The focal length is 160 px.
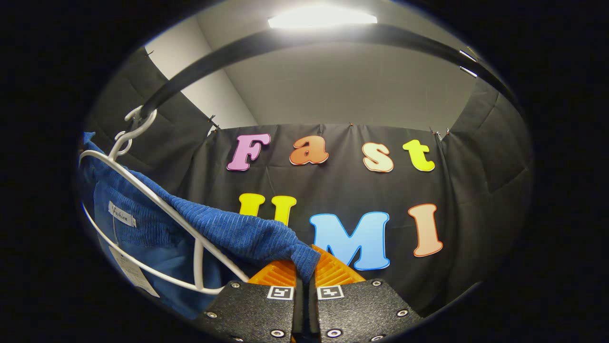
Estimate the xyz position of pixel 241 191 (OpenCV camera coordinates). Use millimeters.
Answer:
(-368, 106, 818)

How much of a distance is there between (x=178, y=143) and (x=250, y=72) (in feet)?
5.290

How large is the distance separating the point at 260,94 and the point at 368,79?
1625 mm

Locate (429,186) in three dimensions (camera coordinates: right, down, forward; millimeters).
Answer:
(640, 70, 591)

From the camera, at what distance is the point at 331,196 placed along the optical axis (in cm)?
70.3

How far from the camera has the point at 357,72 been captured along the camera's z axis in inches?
58.57

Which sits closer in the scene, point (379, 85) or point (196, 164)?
point (196, 164)

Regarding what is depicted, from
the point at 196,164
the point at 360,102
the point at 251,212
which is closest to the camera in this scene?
the point at 251,212

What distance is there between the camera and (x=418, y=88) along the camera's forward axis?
137.3cm

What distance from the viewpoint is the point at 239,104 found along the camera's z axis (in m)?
2.045

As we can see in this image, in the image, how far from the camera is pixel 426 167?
0.666 metres

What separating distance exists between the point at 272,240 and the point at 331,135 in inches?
36.63

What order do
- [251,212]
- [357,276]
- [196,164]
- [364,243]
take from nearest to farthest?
[357,276] → [364,243] → [251,212] → [196,164]

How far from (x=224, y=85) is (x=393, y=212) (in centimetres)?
256.6

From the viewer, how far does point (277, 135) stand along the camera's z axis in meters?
1.024

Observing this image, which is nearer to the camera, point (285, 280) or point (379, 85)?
point (285, 280)

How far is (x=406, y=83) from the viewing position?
1.385 meters

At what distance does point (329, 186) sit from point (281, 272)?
66.0 centimetres

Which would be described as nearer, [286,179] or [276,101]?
[286,179]

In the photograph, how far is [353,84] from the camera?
5.532 feet

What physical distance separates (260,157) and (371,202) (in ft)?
2.335

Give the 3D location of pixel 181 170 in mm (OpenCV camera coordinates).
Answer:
(-897, -39, 827)

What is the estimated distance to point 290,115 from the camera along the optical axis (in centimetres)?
241.4
